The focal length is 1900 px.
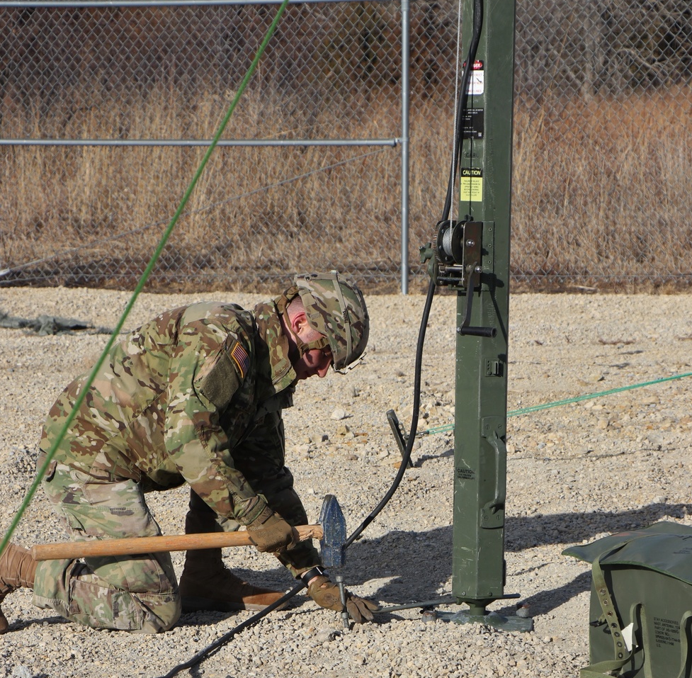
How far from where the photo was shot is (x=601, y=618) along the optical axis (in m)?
6.14

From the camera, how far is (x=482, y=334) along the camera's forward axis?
617 cm

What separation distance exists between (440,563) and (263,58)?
53.4 feet

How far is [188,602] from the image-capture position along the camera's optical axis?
7.75m

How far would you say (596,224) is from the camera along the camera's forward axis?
63.1 feet

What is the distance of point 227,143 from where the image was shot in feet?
54.5

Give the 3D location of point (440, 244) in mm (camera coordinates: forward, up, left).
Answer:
(6285, 311, -311)

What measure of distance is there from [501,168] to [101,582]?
2.18 meters

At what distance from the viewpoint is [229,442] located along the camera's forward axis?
6.66 metres

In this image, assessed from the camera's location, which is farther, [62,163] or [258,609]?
[62,163]

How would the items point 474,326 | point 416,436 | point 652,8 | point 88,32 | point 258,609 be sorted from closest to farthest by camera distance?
point 474,326
point 258,609
point 416,436
point 652,8
point 88,32

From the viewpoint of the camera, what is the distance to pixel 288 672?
6422 millimetres

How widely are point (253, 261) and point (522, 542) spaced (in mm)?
11771

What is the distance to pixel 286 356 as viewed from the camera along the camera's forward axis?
6684 mm

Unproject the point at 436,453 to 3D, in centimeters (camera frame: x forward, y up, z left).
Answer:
(1115, -67, -53)

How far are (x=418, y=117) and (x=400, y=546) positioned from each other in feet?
44.0

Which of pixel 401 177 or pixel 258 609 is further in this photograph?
pixel 401 177

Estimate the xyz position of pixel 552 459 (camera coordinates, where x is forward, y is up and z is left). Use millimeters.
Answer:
(10975, -695, -1189)

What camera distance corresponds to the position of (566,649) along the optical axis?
6644 mm

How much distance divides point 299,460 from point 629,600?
513 cm

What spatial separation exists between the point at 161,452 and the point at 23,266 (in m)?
12.0

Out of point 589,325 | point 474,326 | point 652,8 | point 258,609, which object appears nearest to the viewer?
point 474,326
